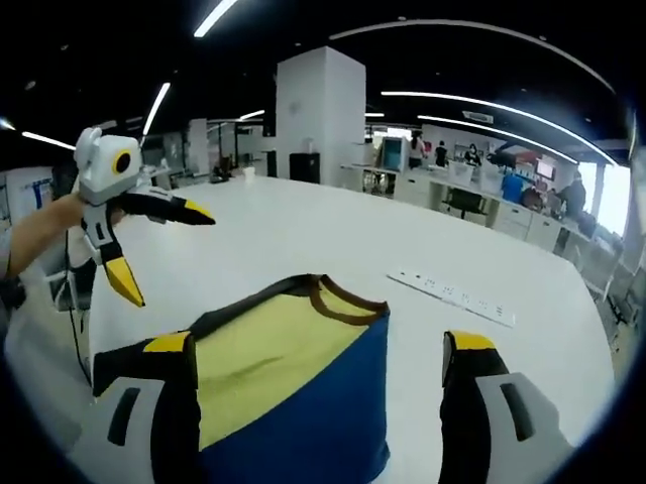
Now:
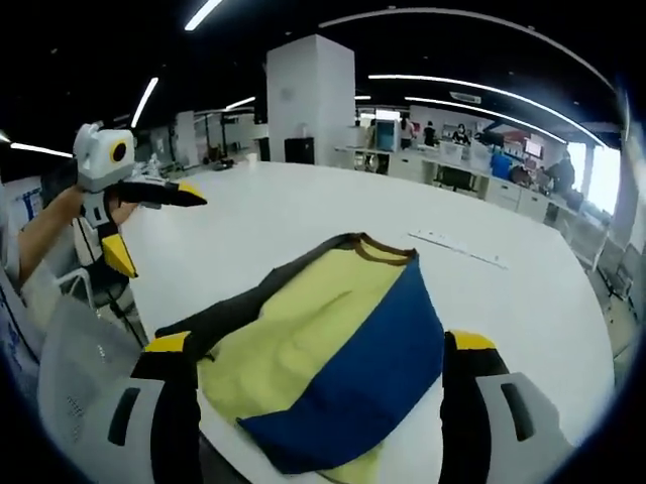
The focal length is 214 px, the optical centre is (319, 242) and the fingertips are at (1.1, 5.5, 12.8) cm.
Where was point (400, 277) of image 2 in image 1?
[355, 343]
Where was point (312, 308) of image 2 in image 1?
[233, 372]
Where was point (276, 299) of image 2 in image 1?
[198, 352]
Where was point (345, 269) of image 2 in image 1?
[292, 322]
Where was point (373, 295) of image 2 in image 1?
[316, 365]
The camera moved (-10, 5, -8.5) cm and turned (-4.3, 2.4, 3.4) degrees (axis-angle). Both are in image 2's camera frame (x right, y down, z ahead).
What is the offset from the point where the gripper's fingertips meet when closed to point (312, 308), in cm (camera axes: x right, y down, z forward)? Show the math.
Same point in image 1: (233, 372)
Lens distortion: too large to triangulate
Estimated depth ~ 30.3 cm
Right of the camera ~ -1.0 cm
Down from the camera ~ 9.6 cm
From the fingertips = (right, down, depth) - fingertips = (-1.0, 9.6, 30.3) - (1.1, 5.5, 12.8) = (-2.1, 4.1, 17.5) cm
Between the fingers? no
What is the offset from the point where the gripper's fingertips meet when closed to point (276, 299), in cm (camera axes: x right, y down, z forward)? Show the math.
Same point in image 1: (198, 352)
Lens distortion: too large to triangulate
Estimated depth ~ 29.0 cm
Right of the camera ~ -6.1 cm
Down from the camera ~ 8.1 cm
From the fingertips = (right, down, depth) - fingertips = (-6.1, 8.1, 29.0) - (1.1, 5.5, 12.8) = (-7.2, 2.6, 16.2) cm
Between the fingers? no
